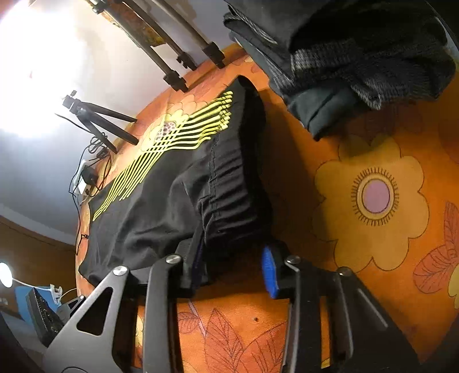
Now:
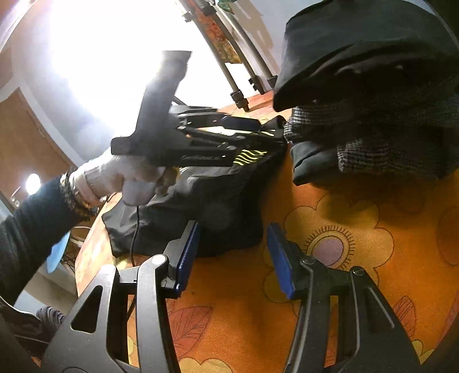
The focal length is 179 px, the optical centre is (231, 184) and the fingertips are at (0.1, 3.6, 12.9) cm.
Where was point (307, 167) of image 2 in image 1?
[329, 115]
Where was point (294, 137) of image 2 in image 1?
[293, 88]
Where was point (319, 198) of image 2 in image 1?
[337, 147]
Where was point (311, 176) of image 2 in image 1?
[334, 124]
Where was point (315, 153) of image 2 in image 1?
[330, 98]
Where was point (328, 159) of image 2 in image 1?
[344, 101]
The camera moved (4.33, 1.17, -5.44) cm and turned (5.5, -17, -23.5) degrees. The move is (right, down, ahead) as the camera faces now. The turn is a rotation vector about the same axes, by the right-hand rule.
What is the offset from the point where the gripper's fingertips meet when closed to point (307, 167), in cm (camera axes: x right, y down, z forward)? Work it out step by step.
Same point in image 1: (329, 115)
Lens distortion: too large to triangulate
Depth by eye ≈ 13.5 cm
Right of the camera ≈ 6.1 cm
Down from the camera ≈ -1.3 cm
Offset = (right, down, depth) - fingertips = (6.1, -1.3, 13.5) - (0.1, 3.6, 12.9) = (6.0, -4.9, 0.6) cm
Between the fingers? no
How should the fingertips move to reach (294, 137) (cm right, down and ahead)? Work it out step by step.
Same point in image 1: (293, 88)
Lens distortion: too large to triangulate
Depth by eye ≈ 14.9 cm
Right of the camera ≈ 5.6 cm
Down from the camera ≈ -4.1 cm
Offset = (right, down, depth) - fingertips = (5.6, -4.1, 14.9) - (0.1, 3.6, 12.9) = (5.5, -7.7, 2.0) cm
Between the fingers? no
